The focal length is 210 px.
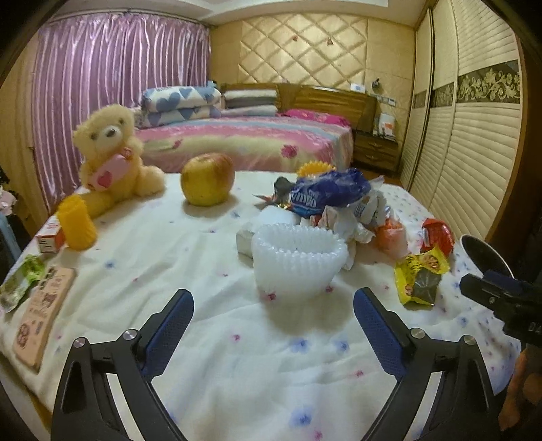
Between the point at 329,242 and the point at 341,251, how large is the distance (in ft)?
0.072

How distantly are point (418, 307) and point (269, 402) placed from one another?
0.672 feet

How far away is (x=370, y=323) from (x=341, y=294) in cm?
14.4

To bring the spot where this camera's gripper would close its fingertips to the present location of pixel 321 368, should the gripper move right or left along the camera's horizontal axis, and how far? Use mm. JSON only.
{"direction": "right", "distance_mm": 43}

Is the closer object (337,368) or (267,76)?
(337,368)

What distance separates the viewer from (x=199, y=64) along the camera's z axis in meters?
2.359

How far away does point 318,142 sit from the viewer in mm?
800

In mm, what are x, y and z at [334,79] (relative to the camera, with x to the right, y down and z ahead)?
(778, -1851, 2090)

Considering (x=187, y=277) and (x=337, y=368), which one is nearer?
(x=337, y=368)

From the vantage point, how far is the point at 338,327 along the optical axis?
187mm

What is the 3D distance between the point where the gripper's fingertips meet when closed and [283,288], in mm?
75

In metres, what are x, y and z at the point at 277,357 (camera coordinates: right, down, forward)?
(0.005, 0.113, 0.159)

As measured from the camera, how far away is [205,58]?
238.5cm

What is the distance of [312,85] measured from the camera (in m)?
2.212

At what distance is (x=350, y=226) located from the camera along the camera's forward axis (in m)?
0.245

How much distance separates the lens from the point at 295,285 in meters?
0.194

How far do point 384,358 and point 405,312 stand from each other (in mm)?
179

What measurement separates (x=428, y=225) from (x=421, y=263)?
109 mm

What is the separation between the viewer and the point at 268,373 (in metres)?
0.145

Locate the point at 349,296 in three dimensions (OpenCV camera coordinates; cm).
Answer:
(8.8, 7.8, 22.1)

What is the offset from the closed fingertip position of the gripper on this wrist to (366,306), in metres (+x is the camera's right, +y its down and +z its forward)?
(0.047, 0.004, -0.039)

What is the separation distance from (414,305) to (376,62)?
2855 mm

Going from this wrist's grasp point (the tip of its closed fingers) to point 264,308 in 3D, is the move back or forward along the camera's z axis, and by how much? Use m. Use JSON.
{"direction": "forward", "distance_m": 0.076}

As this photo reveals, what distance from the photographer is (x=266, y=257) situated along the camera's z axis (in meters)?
0.189

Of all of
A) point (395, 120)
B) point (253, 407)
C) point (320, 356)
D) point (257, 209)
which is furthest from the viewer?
point (395, 120)

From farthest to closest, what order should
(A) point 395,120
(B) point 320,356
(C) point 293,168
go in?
1. (A) point 395,120
2. (C) point 293,168
3. (B) point 320,356
